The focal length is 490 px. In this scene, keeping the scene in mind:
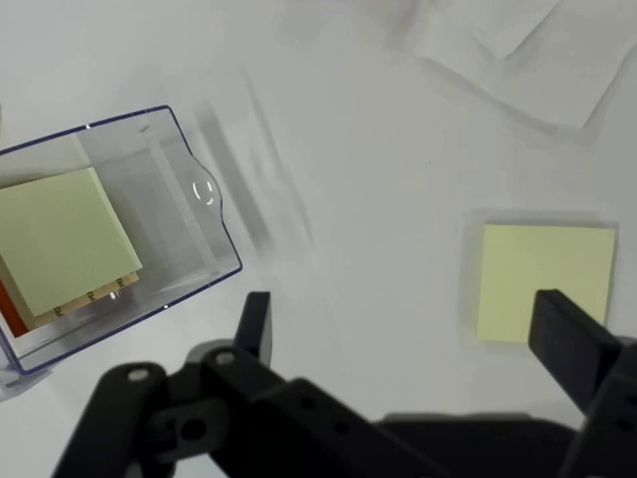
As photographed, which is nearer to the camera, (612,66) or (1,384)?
(1,384)

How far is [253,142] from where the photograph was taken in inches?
12.74

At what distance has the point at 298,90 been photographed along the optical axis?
314mm

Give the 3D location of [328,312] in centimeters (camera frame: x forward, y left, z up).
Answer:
(33.5, -0.7, -5.1)

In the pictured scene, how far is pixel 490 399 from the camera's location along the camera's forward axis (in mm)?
330

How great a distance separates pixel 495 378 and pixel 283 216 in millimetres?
179

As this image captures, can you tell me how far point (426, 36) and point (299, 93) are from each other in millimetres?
84

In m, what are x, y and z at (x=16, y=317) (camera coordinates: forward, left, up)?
(0.283, 0.177, -0.046)

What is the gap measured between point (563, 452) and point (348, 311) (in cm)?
24.9

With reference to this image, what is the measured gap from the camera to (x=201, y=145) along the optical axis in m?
0.329

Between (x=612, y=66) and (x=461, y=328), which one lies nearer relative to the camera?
(x=612, y=66)

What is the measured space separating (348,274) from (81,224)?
0.177m

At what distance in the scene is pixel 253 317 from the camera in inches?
5.44

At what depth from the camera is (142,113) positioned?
327 millimetres

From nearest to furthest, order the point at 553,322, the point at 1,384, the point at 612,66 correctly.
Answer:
the point at 553,322 < the point at 1,384 < the point at 612,66

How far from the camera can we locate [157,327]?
1.181 ft

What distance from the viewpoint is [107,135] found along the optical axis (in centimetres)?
33.8

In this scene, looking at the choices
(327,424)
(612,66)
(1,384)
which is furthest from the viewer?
(612,66)

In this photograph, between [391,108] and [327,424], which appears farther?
[391,108]

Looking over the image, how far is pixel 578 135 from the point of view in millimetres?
292

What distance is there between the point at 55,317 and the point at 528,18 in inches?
13.03

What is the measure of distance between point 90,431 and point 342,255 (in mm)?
245

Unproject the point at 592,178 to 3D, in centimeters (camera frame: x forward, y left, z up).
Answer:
(29.5, -16.4, 3.6)
